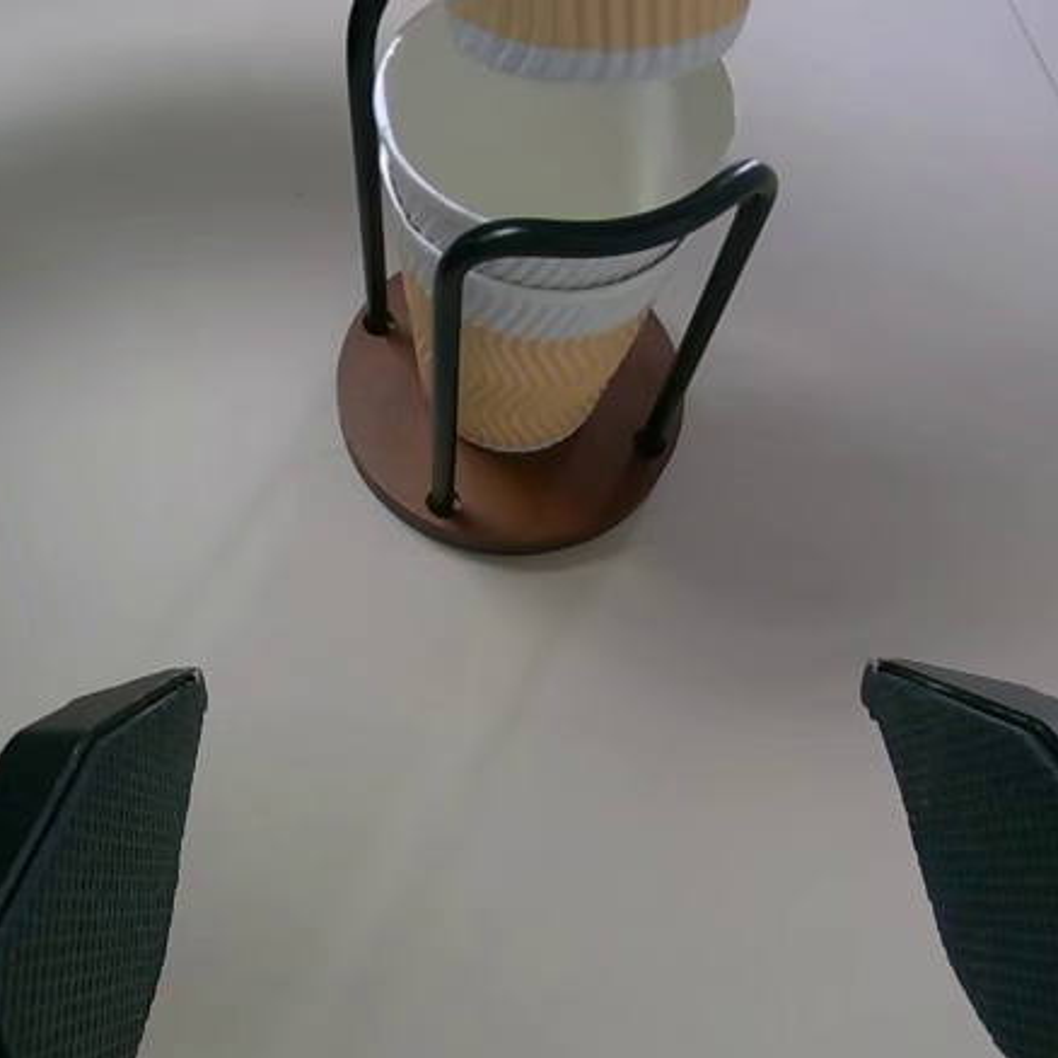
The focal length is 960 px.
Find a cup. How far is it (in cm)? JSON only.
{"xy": [602, 42], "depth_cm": 15.8}
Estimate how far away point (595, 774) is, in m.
0.266
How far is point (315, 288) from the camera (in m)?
0.312
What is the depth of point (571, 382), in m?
0.236
